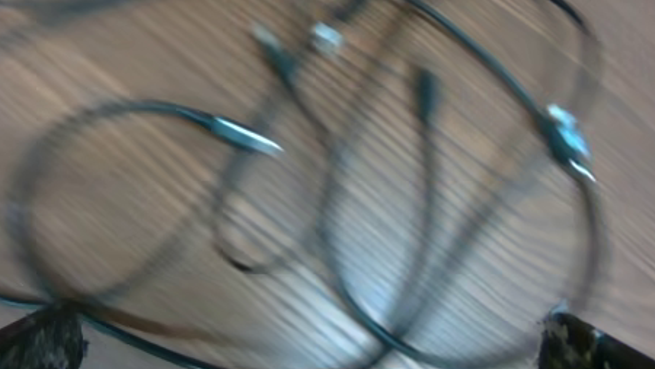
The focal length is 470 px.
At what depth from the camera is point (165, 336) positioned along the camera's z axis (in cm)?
22.8

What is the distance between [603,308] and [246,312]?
0.685 feet

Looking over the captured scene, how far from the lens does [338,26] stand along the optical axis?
0.912 feet

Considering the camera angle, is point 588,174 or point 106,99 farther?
point 588,174

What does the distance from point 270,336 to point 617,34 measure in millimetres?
304

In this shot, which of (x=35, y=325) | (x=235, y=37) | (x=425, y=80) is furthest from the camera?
(x=425, y=80)

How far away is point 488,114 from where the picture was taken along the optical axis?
0.952ft

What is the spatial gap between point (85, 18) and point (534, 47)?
273mm

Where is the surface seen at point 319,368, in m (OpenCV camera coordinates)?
(-0.004, 0.092, 0.242)

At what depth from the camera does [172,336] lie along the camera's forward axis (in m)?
0.229

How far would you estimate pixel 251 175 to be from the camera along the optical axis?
0.823 feet

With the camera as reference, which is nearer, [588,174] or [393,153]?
[393,153]

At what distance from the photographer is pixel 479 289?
26.8 cm

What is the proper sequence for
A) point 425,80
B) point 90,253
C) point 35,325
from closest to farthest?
1. point 35,325
2. point 90,253
3. point 425,80

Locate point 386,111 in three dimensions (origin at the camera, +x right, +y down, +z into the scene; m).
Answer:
(0.034, -0.043, 0.275)

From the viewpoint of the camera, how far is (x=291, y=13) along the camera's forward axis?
0.273 meters

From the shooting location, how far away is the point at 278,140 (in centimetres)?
25.8

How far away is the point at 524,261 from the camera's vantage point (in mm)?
278

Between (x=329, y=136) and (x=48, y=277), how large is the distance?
6.17 inches

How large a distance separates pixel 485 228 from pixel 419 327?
0.225ft

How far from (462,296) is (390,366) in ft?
0.180

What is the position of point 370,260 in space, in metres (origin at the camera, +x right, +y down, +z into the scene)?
(0.023, 0.040, 0.257)

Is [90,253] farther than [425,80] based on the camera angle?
No
